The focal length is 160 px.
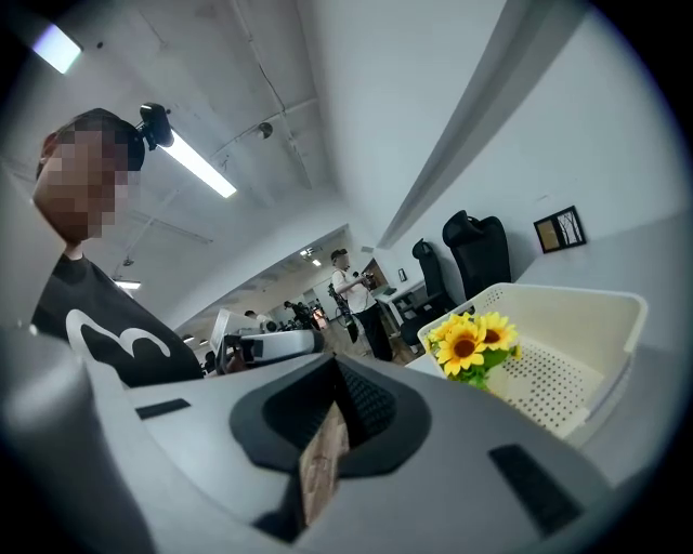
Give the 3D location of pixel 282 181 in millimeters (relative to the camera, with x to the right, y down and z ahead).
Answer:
(-982, -1604, 2486)

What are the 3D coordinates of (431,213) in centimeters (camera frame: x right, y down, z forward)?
(73.7, -49.9, 118.0)

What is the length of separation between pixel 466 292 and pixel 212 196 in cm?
330.4

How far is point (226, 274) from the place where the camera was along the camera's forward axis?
9.213 feet

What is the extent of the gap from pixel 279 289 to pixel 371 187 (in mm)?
4137

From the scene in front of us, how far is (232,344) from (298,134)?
240.0 centimetres

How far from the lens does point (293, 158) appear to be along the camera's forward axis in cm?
213.5

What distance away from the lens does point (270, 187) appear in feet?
8.13

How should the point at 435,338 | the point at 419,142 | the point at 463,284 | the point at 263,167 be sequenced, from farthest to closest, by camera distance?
the point at 263,167 > the point at 463,284 > the point at 419,142 > the point at 435,338

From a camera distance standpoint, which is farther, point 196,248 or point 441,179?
point 196,248

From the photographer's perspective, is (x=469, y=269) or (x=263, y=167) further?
(x=263, y=167)

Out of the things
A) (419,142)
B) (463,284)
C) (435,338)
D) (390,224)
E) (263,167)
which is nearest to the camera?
(435,338)

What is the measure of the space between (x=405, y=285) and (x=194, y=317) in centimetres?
420.8

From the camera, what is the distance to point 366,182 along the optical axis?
1.63 m

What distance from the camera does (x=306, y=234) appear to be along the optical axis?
2.79 m

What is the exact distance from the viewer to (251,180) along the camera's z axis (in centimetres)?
206.0

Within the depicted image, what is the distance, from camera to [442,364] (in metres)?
0.21

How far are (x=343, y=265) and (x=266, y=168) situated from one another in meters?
1.85

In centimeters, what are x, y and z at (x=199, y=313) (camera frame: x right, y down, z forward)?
(-296.4, 80.0, 281.3)

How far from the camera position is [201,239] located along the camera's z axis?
266.3 centimetres

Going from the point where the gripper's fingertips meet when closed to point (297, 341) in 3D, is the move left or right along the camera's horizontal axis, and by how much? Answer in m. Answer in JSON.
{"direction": "left", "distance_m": 0.038}

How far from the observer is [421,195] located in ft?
3.79

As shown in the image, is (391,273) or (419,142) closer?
(419,142)

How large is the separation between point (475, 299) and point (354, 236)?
8.577ft

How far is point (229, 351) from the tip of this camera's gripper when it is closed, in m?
0.17

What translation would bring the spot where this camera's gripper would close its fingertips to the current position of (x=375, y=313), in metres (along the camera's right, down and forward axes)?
(0.458, 0.432, 1.945)

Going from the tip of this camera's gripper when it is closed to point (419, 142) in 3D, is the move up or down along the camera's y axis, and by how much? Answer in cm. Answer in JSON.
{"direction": "up", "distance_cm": 78.0}
